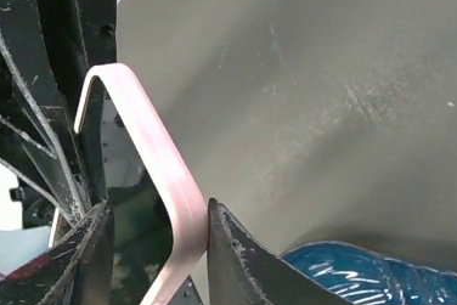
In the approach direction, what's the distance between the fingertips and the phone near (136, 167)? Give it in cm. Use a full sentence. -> The remaining forward travel before the fingers are even with the phone near (136, 167) is 1.4 cm.
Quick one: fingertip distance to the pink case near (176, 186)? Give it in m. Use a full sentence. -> The gap between the jaw tips and the pink case near (176, 186) is about 0.019 m.
